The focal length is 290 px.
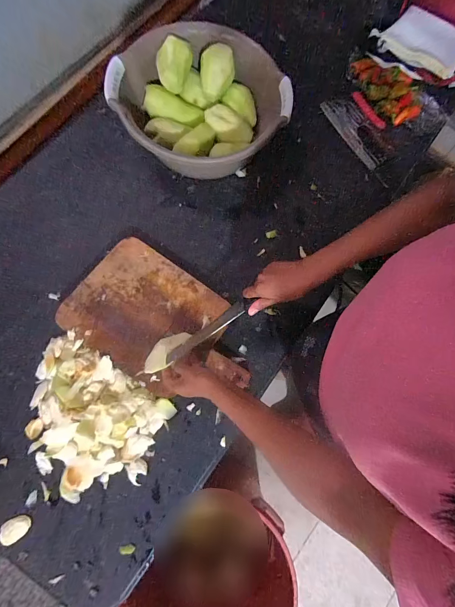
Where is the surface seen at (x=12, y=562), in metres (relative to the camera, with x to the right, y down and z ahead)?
(-0.384, 0.471, 0.560)

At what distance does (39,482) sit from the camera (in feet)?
1.877

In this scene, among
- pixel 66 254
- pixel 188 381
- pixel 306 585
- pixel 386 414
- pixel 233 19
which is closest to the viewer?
pixel 386 414

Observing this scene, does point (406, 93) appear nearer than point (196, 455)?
No

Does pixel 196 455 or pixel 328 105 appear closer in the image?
pixel 196 455

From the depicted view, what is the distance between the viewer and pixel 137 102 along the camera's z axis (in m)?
0.704

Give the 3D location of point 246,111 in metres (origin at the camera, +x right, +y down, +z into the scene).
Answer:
(0.053, -0.471, 0.728)

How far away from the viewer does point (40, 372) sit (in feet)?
2.027

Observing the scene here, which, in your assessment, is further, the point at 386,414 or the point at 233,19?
the point at 233,19

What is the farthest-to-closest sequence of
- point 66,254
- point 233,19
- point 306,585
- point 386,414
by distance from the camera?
point 233,19
point 306,585
point 66,254
point 386,414

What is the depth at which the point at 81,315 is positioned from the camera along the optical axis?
2.036 feet

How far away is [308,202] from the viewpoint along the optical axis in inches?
28.79

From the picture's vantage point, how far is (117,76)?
65.3cm

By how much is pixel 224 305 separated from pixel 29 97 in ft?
4.273

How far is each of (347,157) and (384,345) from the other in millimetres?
681

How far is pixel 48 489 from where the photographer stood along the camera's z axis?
56.8 centimetres

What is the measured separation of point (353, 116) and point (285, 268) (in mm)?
587

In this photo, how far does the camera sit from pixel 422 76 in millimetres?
825

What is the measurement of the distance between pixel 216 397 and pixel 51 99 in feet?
4.989

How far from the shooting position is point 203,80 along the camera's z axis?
0.710 m

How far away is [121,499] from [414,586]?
0.529 m

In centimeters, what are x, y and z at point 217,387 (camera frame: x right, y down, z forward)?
(-1.2, 13.4, 46.6)

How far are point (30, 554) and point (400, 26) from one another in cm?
154.9
